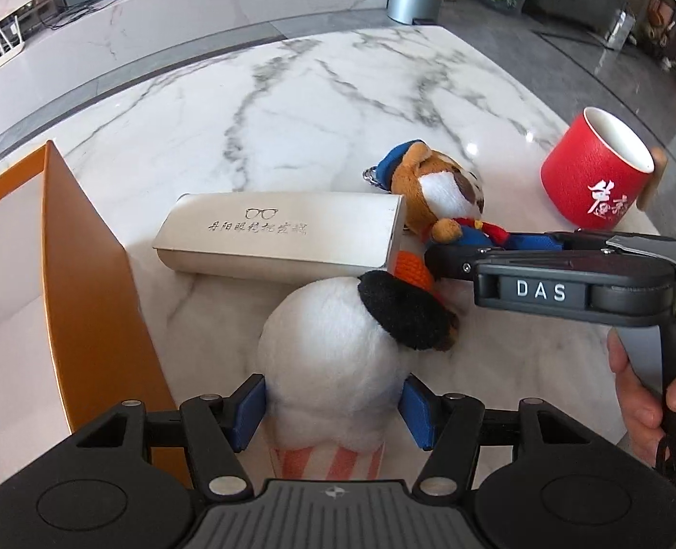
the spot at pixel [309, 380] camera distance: 13cm
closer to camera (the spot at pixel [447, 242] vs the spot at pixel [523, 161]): the spot at pixel [447, 242]
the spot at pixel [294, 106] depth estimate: 34cm
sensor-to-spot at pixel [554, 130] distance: 37cm
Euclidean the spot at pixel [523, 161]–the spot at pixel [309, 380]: 32cm
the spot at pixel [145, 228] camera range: 26cm
